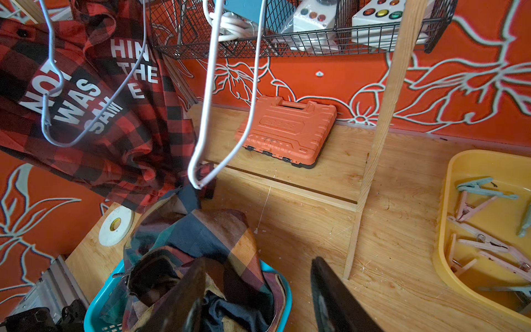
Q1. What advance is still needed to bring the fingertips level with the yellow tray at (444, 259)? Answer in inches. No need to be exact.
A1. Roughly 5 inches ahead of the tips.

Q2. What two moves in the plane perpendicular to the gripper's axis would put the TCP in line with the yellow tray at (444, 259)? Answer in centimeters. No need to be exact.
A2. Go 28 centimeters to the right and 16 centimeters down.

